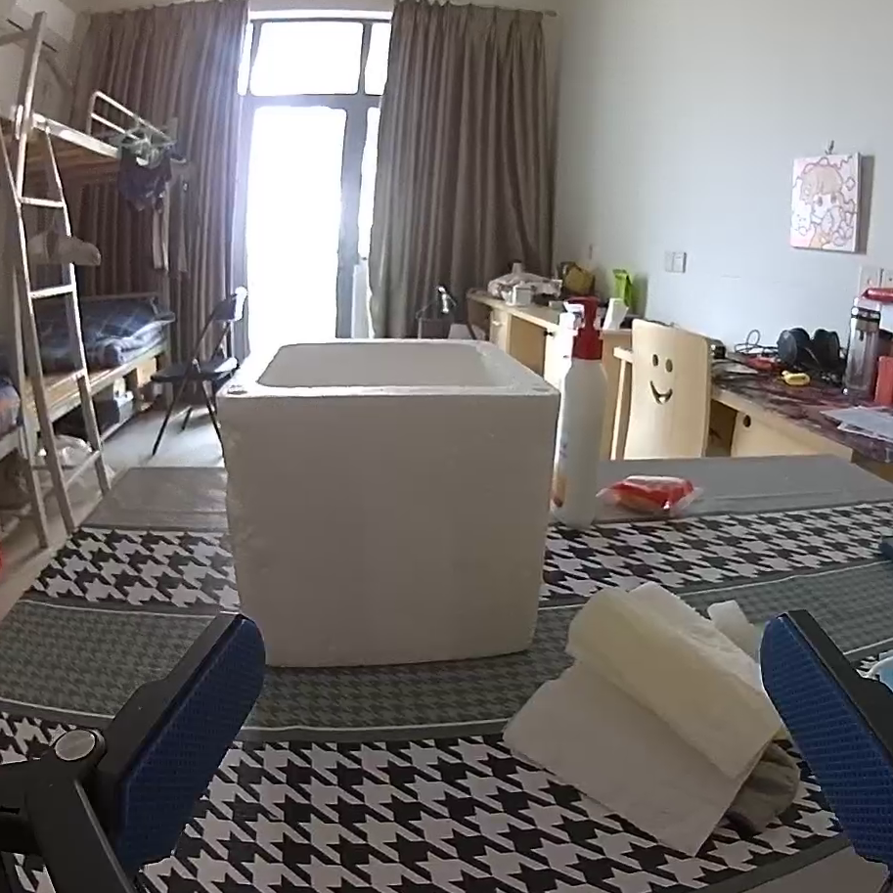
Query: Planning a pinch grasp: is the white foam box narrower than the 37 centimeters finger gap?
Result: yep
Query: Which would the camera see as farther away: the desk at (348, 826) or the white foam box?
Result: the white foam box
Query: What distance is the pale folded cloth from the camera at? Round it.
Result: 25 centimeters
